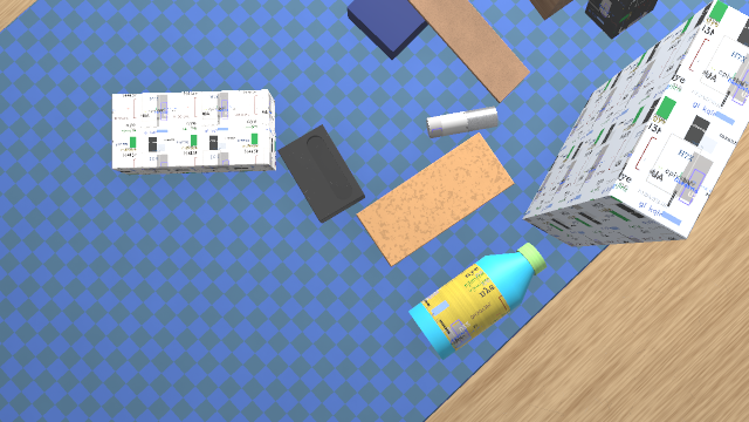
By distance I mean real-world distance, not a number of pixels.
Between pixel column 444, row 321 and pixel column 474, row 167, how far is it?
About 15.6 cm
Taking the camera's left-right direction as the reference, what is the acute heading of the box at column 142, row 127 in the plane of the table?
About 2°
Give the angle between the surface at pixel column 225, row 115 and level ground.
About 0°
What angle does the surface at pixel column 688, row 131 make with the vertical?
About 90°
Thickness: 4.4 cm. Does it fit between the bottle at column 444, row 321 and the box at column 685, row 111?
No
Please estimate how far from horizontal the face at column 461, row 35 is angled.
About 14°
